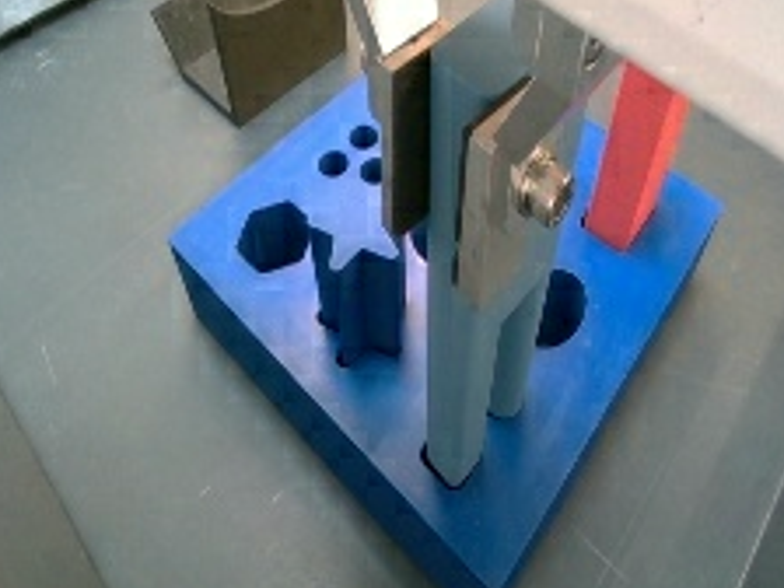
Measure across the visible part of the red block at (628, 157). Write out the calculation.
Actual span ≈ 3.3 cm
Edge pixels: (605, 151), (666, 168)
Span in pixels = √((666 - 605)² + (168 - 151)²) = 63 px
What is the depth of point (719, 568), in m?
0.27
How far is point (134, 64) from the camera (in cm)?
47.4
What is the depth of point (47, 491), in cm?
27.9
